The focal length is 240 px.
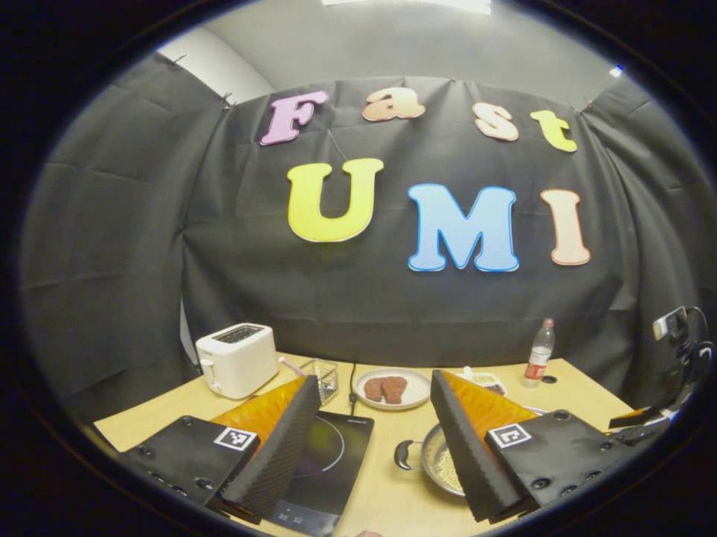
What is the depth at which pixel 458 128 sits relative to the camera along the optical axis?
715mm

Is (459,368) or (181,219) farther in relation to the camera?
(181,219)

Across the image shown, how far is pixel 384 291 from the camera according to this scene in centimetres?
76.5

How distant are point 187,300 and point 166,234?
341 millimetres

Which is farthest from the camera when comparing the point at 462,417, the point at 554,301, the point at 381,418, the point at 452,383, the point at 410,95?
the point at 410,95

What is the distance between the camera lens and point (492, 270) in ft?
2.26

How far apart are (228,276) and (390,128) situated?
90.8 centimetres

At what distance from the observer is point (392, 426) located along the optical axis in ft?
1.37

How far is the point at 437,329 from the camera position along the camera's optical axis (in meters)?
0.72

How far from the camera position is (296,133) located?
85.0 centimetres

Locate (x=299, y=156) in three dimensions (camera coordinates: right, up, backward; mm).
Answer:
(-235, 500, -829)

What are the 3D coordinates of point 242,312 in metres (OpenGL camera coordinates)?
(-0.460, -0.196, -0.849)

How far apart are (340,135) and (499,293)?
884mm

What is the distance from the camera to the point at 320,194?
79.7 cm

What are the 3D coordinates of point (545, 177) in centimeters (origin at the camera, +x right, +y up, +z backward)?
(71.0, 40.2, -64.0)

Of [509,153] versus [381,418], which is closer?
[381,418]

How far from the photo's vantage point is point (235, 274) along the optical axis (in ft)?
2.77

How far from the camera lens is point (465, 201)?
0.72m

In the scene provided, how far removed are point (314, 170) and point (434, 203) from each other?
452mm

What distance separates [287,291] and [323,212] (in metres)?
0.34

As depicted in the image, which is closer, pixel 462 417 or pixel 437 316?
pixel 462 417

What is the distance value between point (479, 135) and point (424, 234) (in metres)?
0.53

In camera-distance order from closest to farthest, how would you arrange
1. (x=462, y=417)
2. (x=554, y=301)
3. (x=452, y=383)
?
(x=462, y=417) → (x=452, y=383) → (x=554, y=301)
